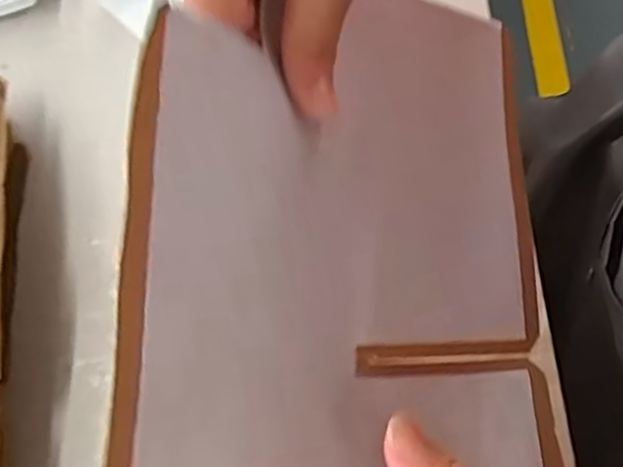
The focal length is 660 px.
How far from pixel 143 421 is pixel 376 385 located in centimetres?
9.5

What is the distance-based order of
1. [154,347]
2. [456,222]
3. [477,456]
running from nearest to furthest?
[154,347] → [477,456] → [456,222]

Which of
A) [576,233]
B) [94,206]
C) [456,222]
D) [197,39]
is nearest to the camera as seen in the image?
[197,39]

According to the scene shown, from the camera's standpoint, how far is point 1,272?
1.202 ft

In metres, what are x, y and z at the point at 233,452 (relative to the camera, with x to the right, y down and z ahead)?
(-0.024, 0.073, 0.233)

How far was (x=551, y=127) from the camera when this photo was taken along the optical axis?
0.49 metres

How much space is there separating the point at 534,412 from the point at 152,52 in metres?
0.22

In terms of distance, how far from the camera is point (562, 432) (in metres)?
0.29

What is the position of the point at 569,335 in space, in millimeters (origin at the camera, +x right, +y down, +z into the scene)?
(180, 72, 439)

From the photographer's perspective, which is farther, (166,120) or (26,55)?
(26,55)

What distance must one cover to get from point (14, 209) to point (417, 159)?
241 millimetres

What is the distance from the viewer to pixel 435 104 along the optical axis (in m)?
0.33

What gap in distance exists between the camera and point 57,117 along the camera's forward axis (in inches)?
17.35

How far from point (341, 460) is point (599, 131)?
0.31 meters

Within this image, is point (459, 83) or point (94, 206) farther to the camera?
point (94, 206)

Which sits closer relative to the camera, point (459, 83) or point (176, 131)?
point (176, 131)

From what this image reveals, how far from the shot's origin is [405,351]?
28.2cm

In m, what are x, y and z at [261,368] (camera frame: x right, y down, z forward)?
(-0.016, 0.048, 0.247)

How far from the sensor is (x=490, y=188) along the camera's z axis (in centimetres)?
32.7

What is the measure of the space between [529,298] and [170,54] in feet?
0.63

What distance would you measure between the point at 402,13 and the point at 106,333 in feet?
0.74

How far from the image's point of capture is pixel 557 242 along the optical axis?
1.488ft

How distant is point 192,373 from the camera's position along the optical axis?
225 millimetres
